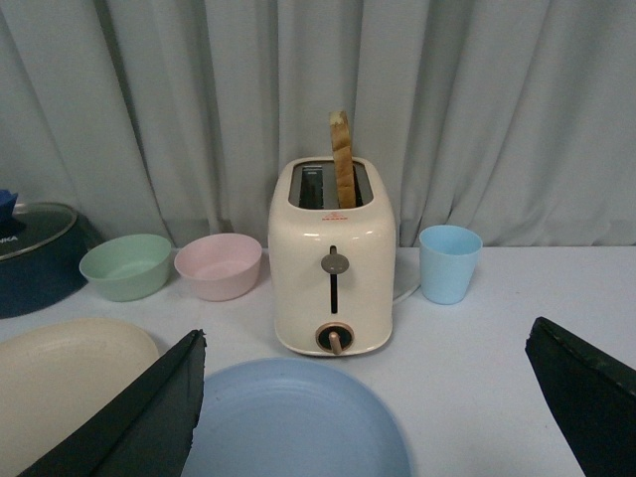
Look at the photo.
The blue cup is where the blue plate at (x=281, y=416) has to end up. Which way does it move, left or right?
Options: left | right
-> right
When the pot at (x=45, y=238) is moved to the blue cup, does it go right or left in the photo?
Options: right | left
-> right
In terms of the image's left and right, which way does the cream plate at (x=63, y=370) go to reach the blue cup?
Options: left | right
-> right
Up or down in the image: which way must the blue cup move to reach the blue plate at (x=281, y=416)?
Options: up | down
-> down
